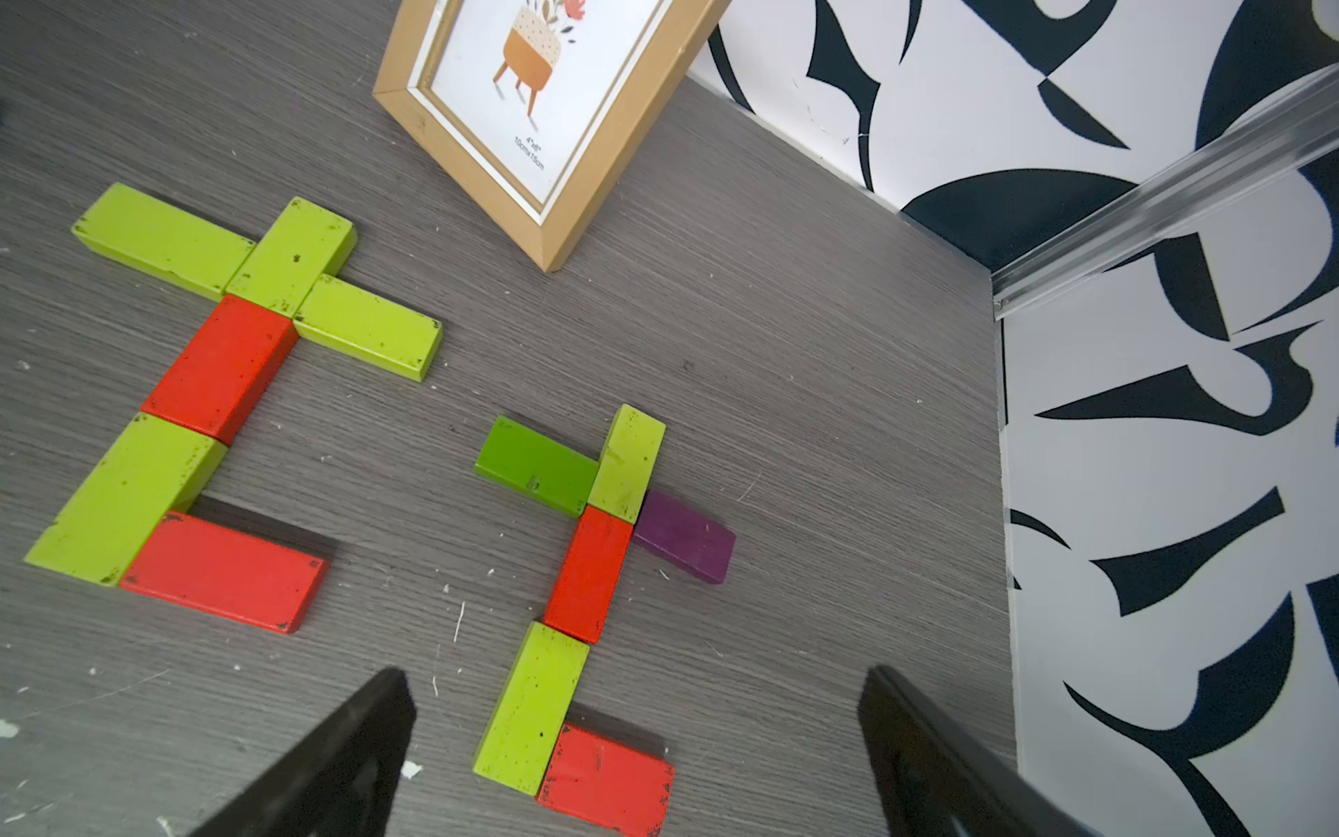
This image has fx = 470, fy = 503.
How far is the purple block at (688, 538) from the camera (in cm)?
27.0
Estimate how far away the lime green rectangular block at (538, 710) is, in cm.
21.4
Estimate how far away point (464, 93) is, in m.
0.26
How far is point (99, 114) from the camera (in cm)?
24.1
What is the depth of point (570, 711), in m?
0.23
